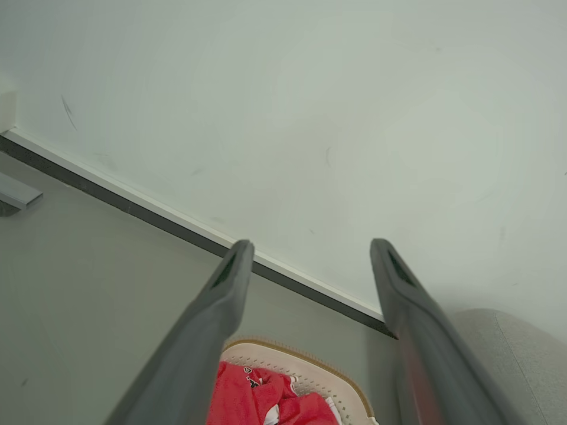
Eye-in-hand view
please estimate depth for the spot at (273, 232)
27.1 inches
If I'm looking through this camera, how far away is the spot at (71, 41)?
20.5 inches
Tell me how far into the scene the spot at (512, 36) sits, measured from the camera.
16.4 inches
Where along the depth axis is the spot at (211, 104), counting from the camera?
21.5 inches
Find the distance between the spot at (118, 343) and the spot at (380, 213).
21.9 inches
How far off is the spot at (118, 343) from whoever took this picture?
19.6 inches
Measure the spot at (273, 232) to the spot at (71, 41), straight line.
20.4 inches
